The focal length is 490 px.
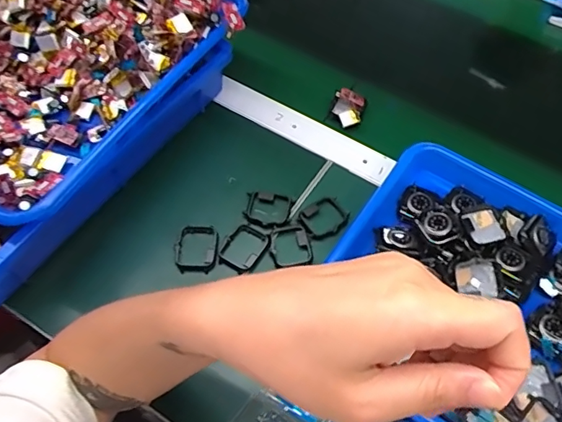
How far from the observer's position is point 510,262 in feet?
1.36

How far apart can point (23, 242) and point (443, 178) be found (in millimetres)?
385

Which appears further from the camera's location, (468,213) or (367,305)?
(468,213)

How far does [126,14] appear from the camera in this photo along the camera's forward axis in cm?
52.0

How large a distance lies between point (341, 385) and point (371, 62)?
162.6cm

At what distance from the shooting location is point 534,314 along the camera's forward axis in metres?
0.41

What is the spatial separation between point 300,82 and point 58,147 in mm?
1257

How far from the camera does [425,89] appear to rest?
1684 mm

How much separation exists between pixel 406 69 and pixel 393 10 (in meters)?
0.21

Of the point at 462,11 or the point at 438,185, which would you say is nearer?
the point at 438,185

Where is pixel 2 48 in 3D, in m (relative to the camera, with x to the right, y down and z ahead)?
(-0.284, -0.167, 0.526)

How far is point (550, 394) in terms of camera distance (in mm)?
376

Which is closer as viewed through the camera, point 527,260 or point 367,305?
point 367,305

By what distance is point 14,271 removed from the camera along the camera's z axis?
44.4 cm

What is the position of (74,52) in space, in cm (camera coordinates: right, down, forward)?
(-20.4, -15.7, 50.4)

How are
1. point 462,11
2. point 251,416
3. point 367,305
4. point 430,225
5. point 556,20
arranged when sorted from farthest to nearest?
point 462,11 → point 556,20 → point 430,225 → point 251,416 → point 367,305

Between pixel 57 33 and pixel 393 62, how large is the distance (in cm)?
137.1

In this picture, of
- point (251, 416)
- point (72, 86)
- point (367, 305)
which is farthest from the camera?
point (72, 86)

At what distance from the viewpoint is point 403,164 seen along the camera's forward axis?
18.69 inches

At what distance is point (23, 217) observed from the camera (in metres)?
0.40

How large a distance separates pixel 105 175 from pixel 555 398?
422 mm

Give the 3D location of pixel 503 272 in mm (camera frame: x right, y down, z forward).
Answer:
(189, 52, 409)

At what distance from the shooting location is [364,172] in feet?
1.71
